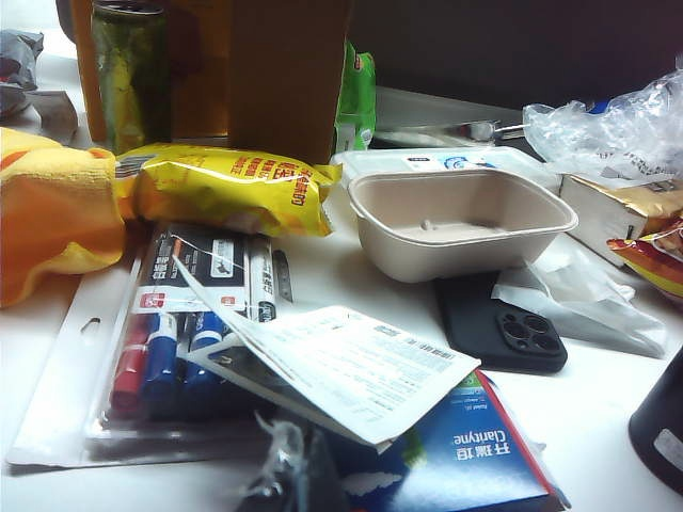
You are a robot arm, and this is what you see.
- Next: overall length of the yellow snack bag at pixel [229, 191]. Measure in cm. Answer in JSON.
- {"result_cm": 13.0}
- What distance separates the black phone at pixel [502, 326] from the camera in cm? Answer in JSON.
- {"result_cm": 34.3}
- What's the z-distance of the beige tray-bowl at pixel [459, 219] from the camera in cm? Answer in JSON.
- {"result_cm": 46.4}
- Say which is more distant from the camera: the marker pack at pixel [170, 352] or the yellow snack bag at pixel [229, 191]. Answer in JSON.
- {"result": "yellow snack bag"}
